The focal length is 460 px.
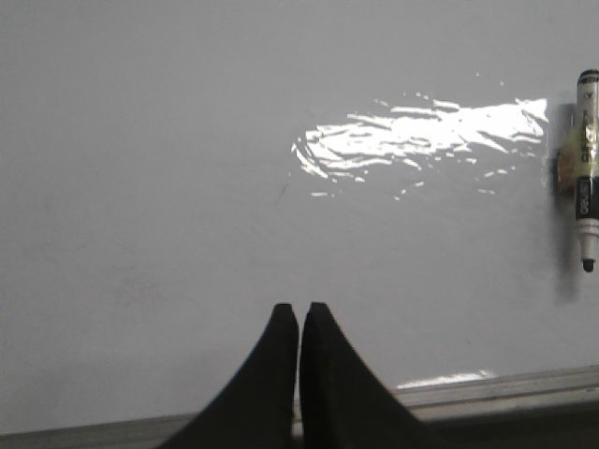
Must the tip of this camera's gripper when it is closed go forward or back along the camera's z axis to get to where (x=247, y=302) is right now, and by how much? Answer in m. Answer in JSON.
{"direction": "forward", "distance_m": 0.160}

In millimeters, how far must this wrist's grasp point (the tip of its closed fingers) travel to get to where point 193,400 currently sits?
170

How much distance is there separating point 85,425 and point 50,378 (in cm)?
3.5

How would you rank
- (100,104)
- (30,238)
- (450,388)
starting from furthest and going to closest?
(100,104) > (30,238) > (450,388)

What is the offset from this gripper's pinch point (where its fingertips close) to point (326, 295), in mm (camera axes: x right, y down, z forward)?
(16, 21, 161)

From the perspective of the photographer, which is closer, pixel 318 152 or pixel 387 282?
pixel 387 282

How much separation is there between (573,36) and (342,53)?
171 mm

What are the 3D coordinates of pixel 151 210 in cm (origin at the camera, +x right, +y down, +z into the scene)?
(-9.5, 0.3, 29.4)

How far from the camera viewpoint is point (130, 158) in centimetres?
30.6

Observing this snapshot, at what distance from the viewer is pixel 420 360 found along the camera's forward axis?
0.270 metres

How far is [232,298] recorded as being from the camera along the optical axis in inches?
10.89

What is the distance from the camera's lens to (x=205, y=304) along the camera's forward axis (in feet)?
0.903

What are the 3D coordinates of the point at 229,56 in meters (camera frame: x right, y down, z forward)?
(-0.051, -0.109, 0.339)

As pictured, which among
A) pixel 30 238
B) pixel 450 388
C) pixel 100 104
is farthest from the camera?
pixel 100 104

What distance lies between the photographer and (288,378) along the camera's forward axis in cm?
8.0

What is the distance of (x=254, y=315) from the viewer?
0.274 metres

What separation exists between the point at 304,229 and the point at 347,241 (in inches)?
1.11

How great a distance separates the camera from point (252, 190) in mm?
299

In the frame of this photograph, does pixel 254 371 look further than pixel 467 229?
No

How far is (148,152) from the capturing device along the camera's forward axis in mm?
308

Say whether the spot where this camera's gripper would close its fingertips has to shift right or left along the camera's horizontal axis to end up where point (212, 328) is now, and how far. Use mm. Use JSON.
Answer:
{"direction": "left", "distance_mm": 51}

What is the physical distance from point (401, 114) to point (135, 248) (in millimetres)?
196

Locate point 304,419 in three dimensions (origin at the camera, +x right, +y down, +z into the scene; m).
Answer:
(0.001, 0.045, 0.099)

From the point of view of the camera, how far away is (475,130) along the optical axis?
314 mm

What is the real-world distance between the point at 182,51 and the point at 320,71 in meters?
0.101

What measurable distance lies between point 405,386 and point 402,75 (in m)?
0.209

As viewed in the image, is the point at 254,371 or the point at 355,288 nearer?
the point at 254,371
